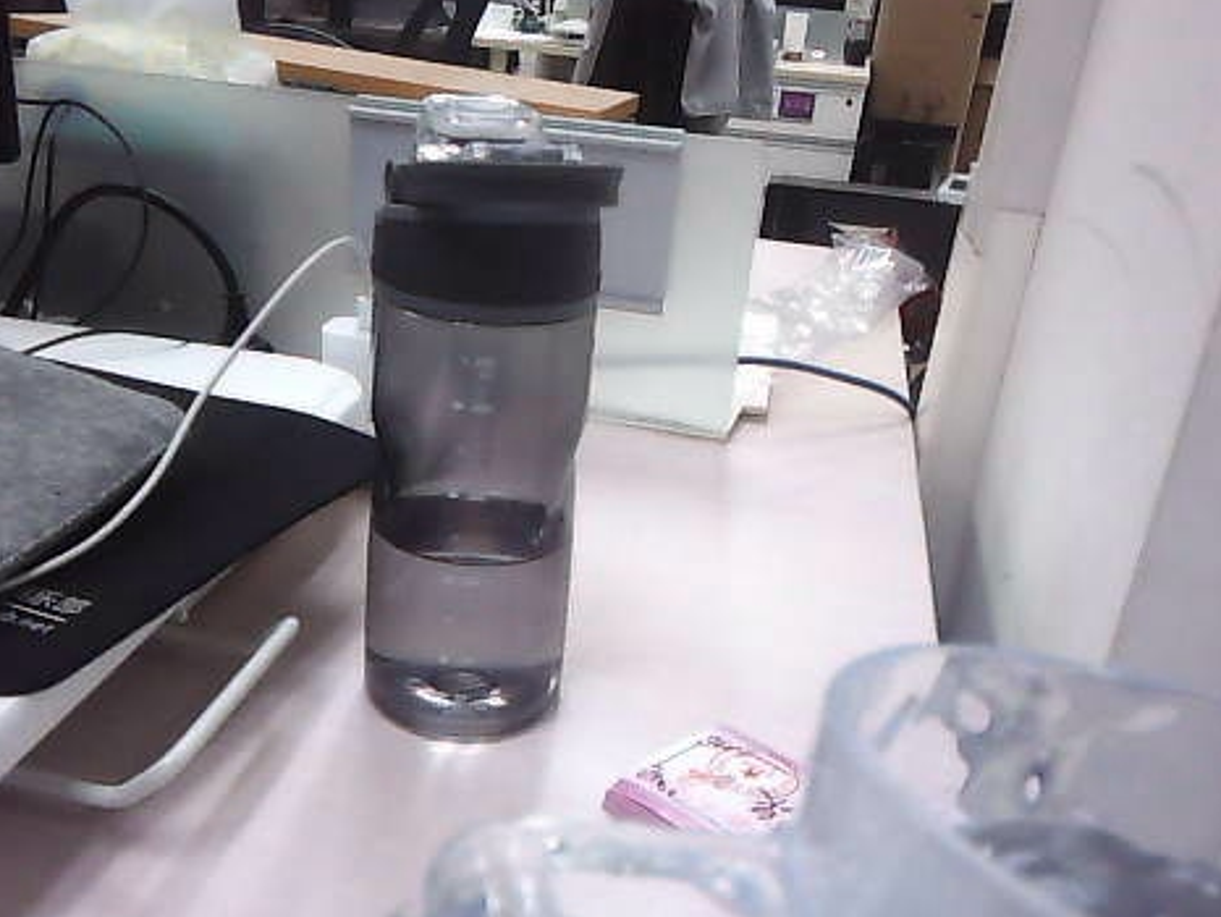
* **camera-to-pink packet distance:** 38 centimeters
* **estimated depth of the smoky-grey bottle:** 36 centimeters
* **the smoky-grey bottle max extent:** 19 centimeters
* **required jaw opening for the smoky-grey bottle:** 6 centimeters
